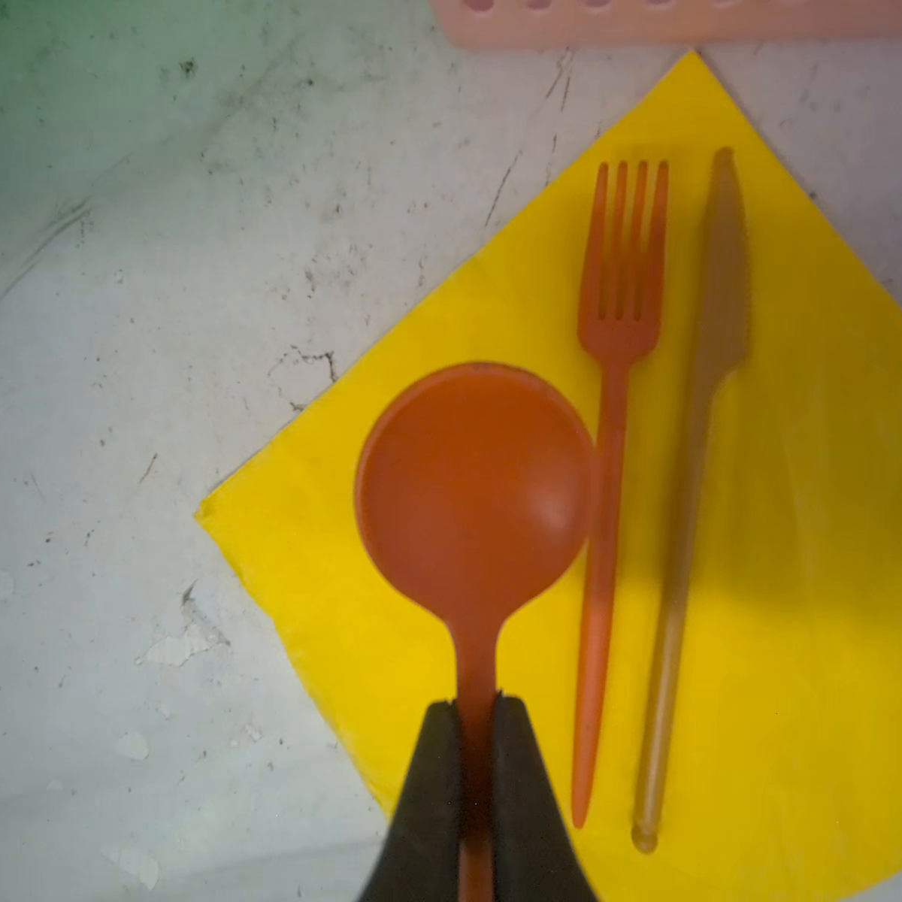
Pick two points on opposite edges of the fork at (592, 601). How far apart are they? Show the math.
True size ≈ 17.1 cm
Endpoints: (573, 820), (629, 205)
Size in the image = √((629 − 573)² + (820 − 205)²) = 618 px
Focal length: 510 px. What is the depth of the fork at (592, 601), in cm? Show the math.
Distance from the camera = focal length × true size ÷ size in the image = 510 × 17.1 ÷ 618 = 14.1 cm
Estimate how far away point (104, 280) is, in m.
0.188
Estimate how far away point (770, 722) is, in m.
0.142
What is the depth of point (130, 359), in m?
0.187
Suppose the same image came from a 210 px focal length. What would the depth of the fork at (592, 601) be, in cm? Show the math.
Distance from the camera = focal length × true size ÷ size in the image = 210 × 17.1 ÷ 618 = 5.8 cm
